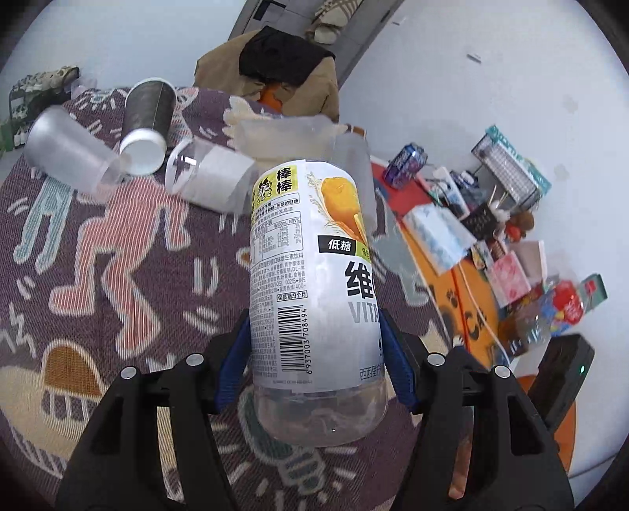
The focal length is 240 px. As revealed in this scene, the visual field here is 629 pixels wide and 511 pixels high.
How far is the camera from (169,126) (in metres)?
0.246

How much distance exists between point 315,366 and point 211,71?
3.350 feet

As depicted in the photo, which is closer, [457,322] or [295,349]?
[295,349]

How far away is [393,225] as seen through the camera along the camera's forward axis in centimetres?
43.5

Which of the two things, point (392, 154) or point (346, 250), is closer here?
point (346, 250)

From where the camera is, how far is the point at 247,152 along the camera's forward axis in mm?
337

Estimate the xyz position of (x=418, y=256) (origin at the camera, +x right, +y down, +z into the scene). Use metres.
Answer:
(0.200, 0.009, 0.438)

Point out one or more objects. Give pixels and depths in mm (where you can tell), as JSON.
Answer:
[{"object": "white label", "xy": [212, 175], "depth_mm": 221}, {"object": "dark paper cup", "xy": [146, 122], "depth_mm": 204}, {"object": "jacket", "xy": [275, 79], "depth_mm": 718}, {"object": "frosted cup", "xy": [67, 153]}]

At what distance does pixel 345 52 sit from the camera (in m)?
1.257

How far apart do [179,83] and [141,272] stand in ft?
5.345

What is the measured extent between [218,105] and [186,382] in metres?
0.447

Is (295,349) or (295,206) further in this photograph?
(295,206)

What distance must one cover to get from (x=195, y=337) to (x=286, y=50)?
3.071ft

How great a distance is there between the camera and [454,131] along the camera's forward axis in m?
0.847

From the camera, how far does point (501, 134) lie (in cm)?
57.9

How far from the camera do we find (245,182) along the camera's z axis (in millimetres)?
241

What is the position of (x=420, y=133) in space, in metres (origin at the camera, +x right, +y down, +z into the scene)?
(0.520, -0.587, 1.014)

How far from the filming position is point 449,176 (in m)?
0.689
